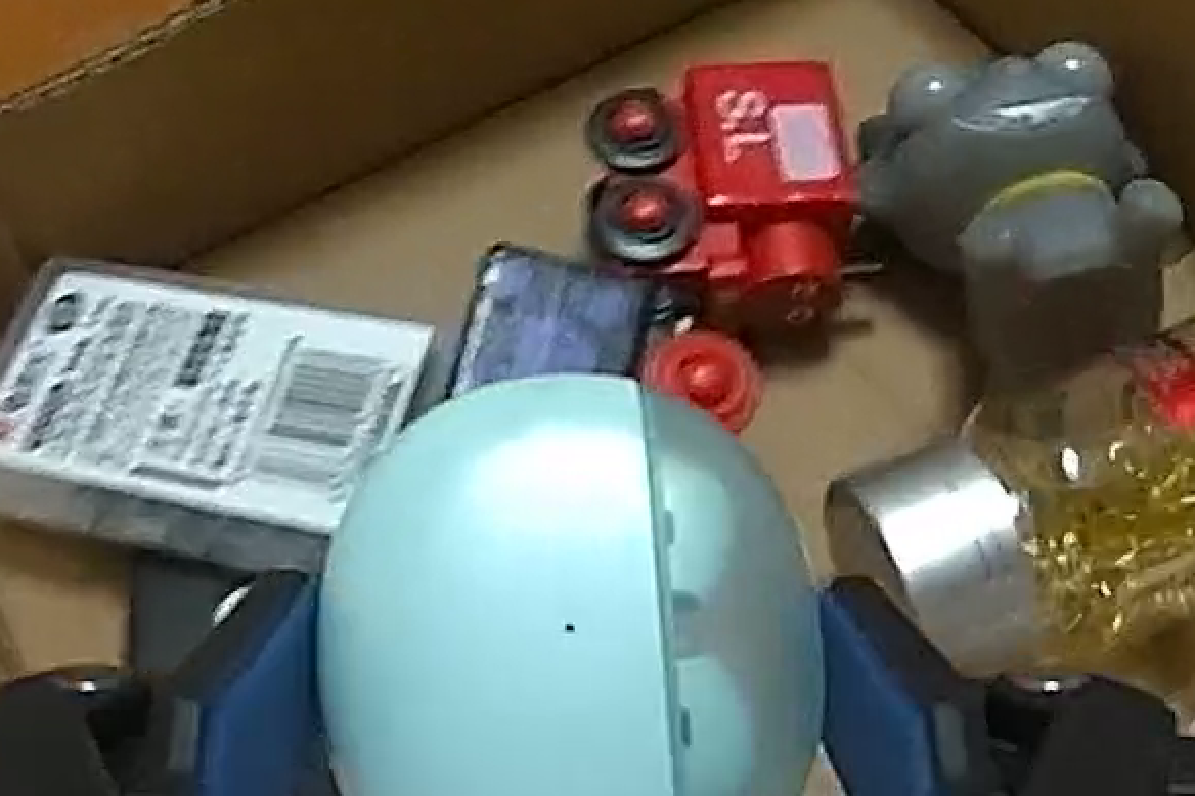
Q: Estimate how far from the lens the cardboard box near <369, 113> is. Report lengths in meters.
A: 0.31
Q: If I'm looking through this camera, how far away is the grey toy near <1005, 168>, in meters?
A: 0.26
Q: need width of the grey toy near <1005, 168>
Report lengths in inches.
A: 2
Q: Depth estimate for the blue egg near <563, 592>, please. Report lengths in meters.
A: 0.14
